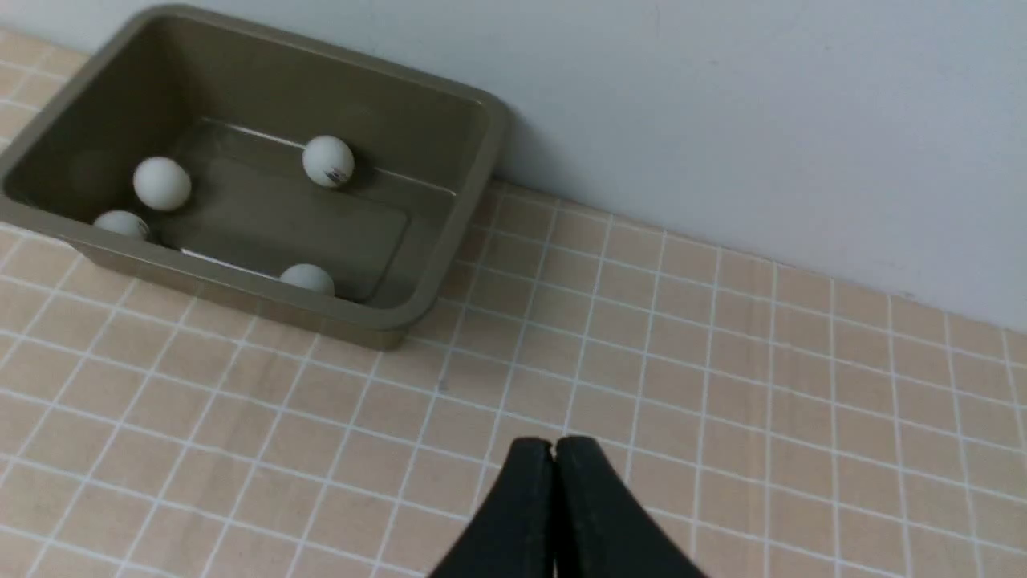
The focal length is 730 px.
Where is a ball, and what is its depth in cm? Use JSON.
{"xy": [162, 183], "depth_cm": 56.5}
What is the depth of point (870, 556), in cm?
48.2
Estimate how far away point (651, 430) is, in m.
0.520
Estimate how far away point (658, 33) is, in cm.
49.0
